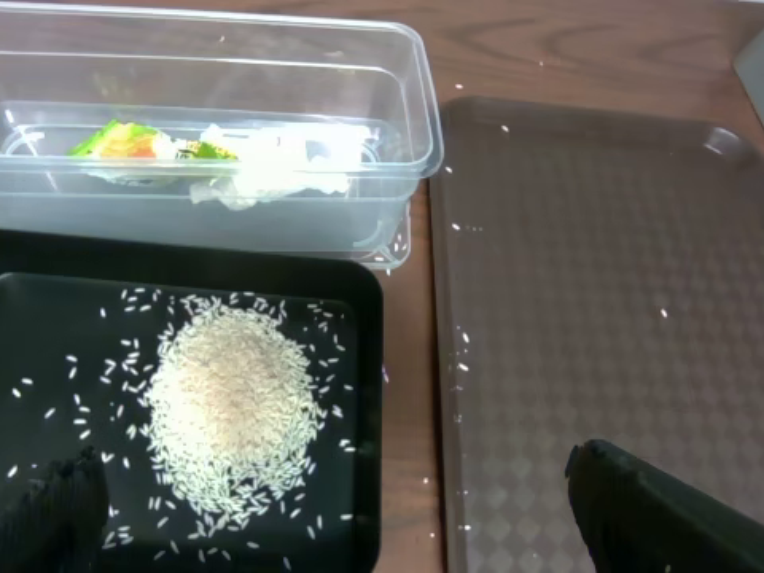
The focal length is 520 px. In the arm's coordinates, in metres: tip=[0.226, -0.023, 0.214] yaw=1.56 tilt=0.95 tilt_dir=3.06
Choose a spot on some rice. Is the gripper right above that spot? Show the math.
Rice: pixel (237, 411)
Going straight down, the gripper lands at: (288, 533)
Offset right in the image ≈ -0.035 m
Offset up in the image ≈ 0.068 m
Image right, in the arm's axes = (cos(yaw), sin(yaw)) = (cos(1.56), sin(1.56)) = (0.011, 1.000)
Image up, in the arm's axes = (-sin(yaw), cos(yaw)) = (-1.000, 0.011)
Move = offset right × image right + offset up × image up = -0.035 × (0.011, 1.000) + 0.068 × (-1.000, 0.011) = (-0.068, -0.034) m
New position = tip + move = (0.226, -0.023) + (-0.068, -0.034) = (0.158, -0.057) m
Length of the move = √((-0.068)² + (-0.034)²) = 0.076 m
Lined up (within 0.02 m)? 0.076 ≥ 0.02, so no
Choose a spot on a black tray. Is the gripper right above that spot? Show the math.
Black tray: pixel (18, 288)
Going straight down, the gripper lands at: (288, 533)
Offset right in the image ≈ -0.189 m
Offset up in the image ≈ 0.145 m
Image right, in the arm's axes = (cos(yaw), sin(yaw)) = (cos(1.56), sin(1.56)) = (0.011, 1.000)
Image up, in the arm's axes = (-sin(yaw), cos(yaw)) = (-1.000, 0.011)
Move = offset right × image right + offset up × image up = -0.189 × (0.011, 1.000) + 0.145 × (-1.000, 0.011) = (-0.147, -0.187) m
New position = tip + move = (0.226, -0.023) + (-0.147, -0.187) = (0.079, -0.210) m
Length of the move = √((-0.147)² + (-0.187)²) = 0.238 m
Lined up (within 0.02 m)? 0.238 ≥ 0.02, so no
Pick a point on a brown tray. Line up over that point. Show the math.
Brown tray: pixel (637, 319)
Going straight down, the gripper lands at: (288, 533)
Offset right in the image ≈ 0.247 m
Offset up in the image ≈ 0.146 m
Image right, in the arm's axes = (cos(yaw), sin(yaw)) = (cos(1.56), sin(1.56)) = (0.011, 1.000)
Image up, in the arm's axes = (-sin(yaw), cos(yaw)) = (-1.000, 0.011)
Move = offset right × image right + offset up × image up = 0.247 × (0.011, 1.000) + 0.146 × (-1.000, 0.011) = (-0.143, 0.249) m
New position = tip + move = (0.226, -0.023) + (-0.143, 0.249) = (0.083, 0.226) m
Length of the move = √((-0.143)² + 0.249²) = 0.287 m
Lined up already (within 0.02 m)? 0.287 ≥ 0.02, so no
